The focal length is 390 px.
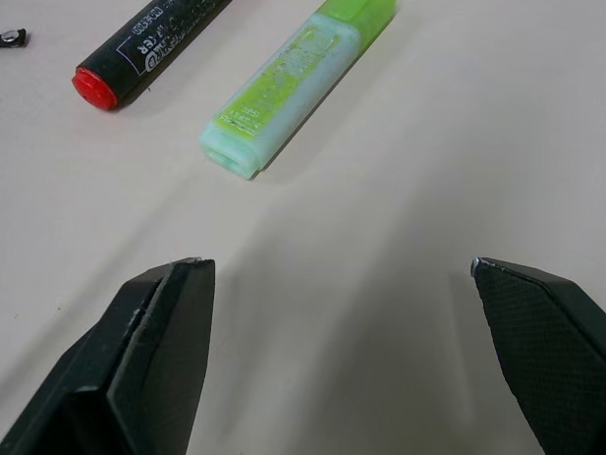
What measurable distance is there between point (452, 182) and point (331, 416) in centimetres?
8.5

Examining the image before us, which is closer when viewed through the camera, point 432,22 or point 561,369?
point 561,369

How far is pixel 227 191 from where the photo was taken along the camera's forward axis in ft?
0.446

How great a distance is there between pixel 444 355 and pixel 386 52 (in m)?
0.124

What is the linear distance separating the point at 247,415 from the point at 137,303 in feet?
0.176

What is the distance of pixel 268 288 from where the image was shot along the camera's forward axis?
4.67 inches

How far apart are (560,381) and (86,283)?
0.415 feet

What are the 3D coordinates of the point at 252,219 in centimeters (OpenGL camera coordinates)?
(-1.7, 0.3, -13.0)

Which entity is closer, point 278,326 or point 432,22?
point 278,326

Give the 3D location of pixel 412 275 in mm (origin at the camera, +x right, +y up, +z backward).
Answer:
(33, -15, -119)

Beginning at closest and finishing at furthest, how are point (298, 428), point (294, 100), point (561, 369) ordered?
point (561, 369) → point (298, 428) → point (294, 100)

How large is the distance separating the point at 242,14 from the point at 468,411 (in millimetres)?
181

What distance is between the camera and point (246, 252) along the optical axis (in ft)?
0.409

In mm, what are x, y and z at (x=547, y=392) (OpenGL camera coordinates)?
(45, -30, -71)

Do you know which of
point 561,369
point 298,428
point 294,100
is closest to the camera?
point 561,369

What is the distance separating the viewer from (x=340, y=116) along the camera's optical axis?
0.149 metres

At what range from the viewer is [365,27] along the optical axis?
0.154 m

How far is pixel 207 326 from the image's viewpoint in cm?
9.1

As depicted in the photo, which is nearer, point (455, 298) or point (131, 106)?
point (455, 298)

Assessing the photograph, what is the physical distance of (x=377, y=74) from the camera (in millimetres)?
159

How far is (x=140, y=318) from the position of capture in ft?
0.209

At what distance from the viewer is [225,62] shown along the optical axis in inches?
6.50

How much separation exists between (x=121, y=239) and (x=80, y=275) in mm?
17
